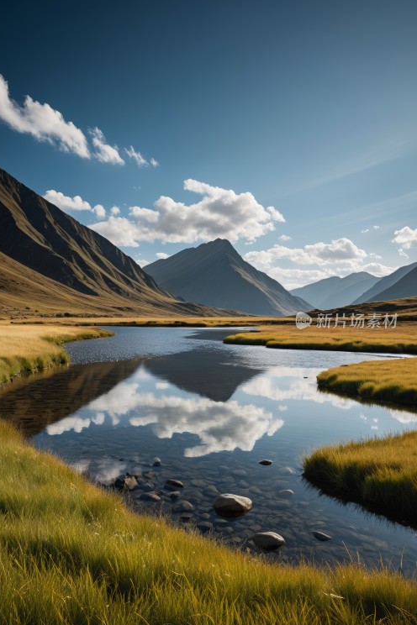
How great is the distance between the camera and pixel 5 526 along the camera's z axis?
18.0ft

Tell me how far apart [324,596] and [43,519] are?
471cm

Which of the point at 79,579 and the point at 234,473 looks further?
the point at 234,473

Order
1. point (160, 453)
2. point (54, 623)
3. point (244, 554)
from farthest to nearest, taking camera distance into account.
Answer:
point (160, 453) > point (244, 554) > point (54, 623)

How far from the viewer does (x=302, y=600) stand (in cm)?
438

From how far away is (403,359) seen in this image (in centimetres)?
4016

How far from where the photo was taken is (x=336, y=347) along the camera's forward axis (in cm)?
6337

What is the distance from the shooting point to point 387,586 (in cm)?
482

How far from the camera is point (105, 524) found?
6.88 metres

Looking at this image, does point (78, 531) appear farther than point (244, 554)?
No

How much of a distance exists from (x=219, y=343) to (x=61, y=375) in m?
45.8

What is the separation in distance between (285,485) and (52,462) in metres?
7.48

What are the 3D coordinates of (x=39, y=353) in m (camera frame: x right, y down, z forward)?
(-17.78, 4.45, 37.83)

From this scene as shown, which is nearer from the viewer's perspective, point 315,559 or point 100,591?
point 100,591

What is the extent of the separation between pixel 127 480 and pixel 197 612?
828 cm

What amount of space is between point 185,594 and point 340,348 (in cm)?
6309

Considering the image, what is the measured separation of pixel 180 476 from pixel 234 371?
2711 cm

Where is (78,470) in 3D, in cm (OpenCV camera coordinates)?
(-438, 540, 1208)

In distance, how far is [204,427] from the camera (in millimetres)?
18742

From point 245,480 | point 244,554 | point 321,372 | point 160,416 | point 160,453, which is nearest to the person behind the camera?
point 244,554

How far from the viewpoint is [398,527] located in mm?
9169

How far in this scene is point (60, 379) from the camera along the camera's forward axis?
31.4 metres

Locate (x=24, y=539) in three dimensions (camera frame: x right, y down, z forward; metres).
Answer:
(-2.60, 3.24, 5.04)
